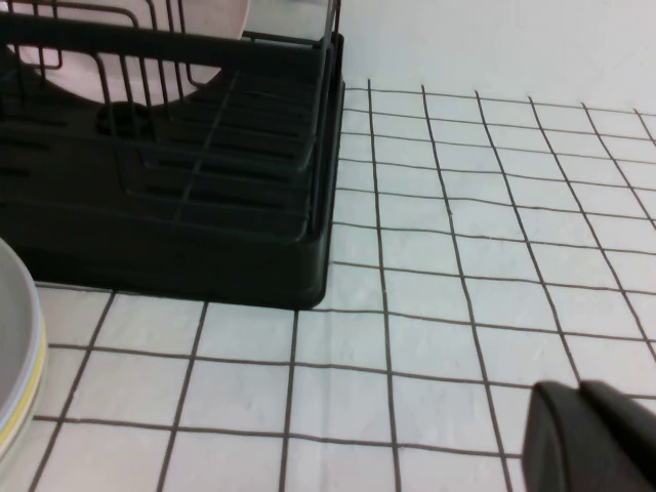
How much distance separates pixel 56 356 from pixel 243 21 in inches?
11.43

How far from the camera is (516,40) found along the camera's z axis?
0.58 meters

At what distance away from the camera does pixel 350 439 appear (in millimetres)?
304

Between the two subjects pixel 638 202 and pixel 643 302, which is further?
pixel 638 202

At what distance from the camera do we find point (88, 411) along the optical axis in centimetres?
30.0

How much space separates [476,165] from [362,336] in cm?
21.8

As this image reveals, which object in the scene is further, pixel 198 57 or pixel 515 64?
pixel 515 64

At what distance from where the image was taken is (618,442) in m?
0.09

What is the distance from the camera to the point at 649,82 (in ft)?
1.97

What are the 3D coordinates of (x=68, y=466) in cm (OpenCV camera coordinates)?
(-11.2, 9.6, 27.9)

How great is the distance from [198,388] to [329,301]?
0.311 ft

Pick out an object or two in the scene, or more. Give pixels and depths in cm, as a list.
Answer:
- pink plate (220,21): 48.3 cm

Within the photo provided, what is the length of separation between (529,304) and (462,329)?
0.174ft

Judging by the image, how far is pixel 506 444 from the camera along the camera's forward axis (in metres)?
0.31

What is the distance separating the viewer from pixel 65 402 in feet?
0.99

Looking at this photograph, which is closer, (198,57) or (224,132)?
(198,57)

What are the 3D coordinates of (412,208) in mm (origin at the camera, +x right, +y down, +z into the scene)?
(67, -32, 449)

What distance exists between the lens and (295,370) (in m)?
0.33
